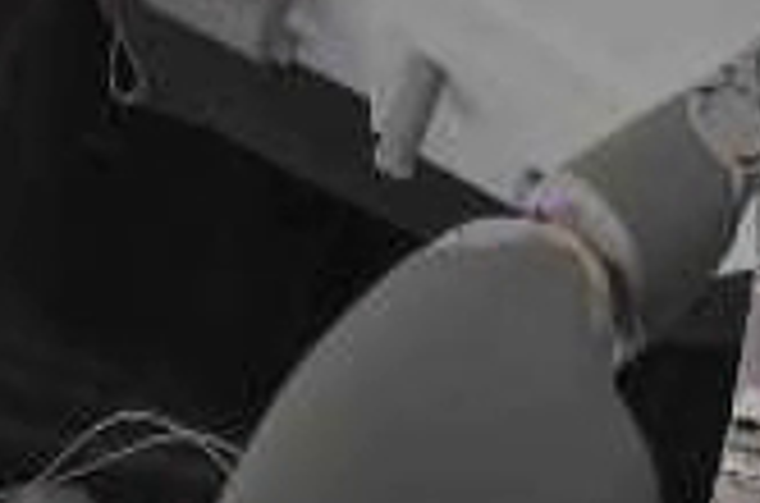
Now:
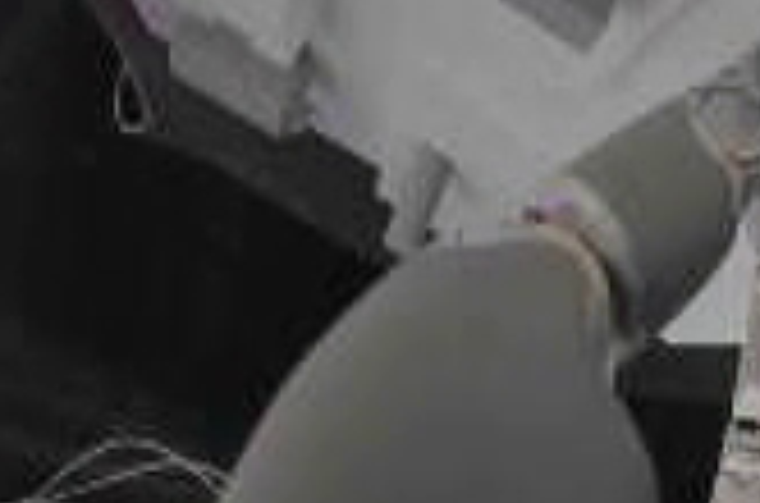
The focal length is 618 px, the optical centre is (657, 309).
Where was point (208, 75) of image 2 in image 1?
[181, 1]
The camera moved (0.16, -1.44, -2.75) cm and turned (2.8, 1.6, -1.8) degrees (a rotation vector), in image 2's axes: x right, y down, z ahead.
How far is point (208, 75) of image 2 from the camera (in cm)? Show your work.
Match in image 1: (181, 1)
Lens distortion: too large to triangulate
Depth by eye ~ 21.3 cm
